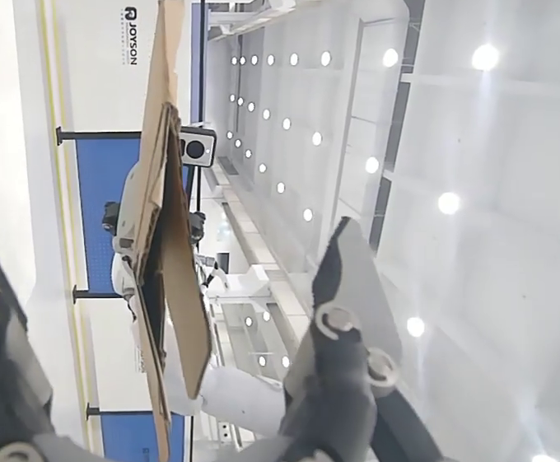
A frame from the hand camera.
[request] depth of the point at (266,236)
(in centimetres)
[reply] 776.6 centimetres
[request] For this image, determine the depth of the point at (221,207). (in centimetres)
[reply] 762.0 centimetres
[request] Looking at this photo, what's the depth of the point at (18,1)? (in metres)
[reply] 1.939 metres
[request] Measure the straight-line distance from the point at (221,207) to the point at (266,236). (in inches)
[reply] 40.1 inches
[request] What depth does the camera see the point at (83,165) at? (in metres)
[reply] 3.010 metres
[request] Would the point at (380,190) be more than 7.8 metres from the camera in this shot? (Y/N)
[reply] N
